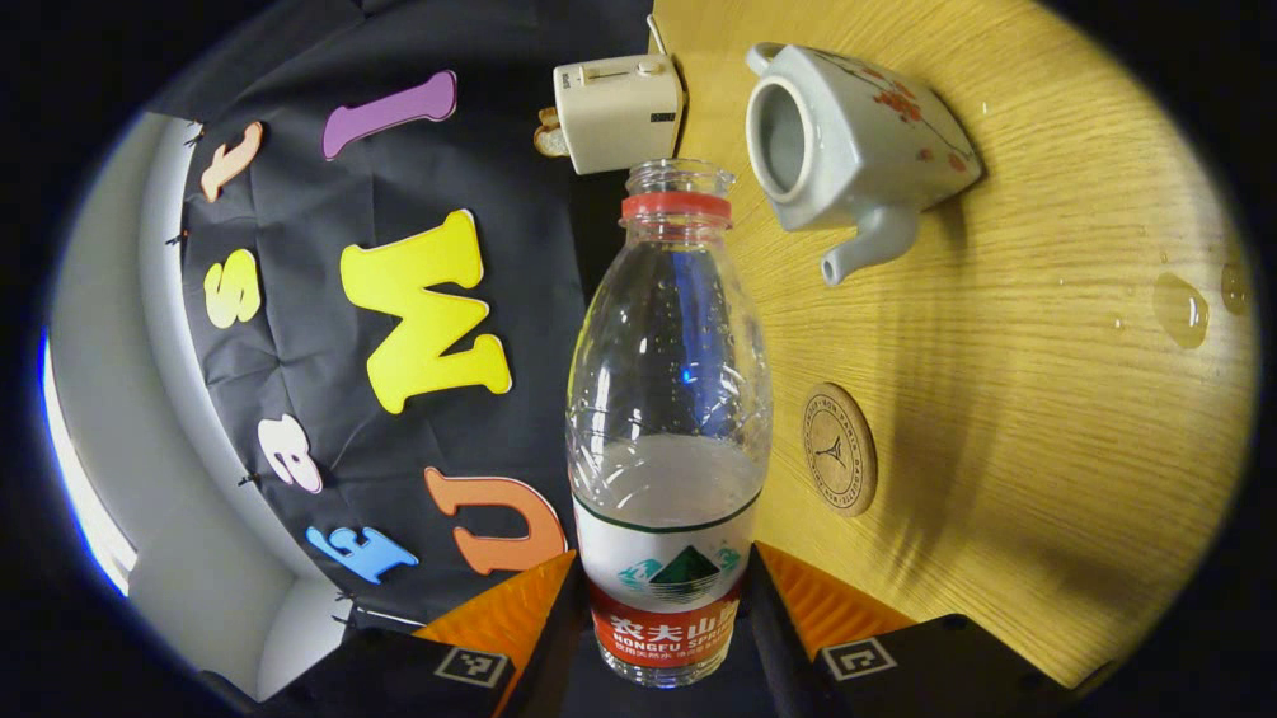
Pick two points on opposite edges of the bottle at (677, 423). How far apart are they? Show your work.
Real span ≈ 5.2 cm
Edge pixels: (567, 423), (770, 423)
Span in the image = 770 - 567 = 203 px
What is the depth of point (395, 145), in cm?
43.4
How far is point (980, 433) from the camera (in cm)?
11.5
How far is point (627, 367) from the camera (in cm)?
9.3
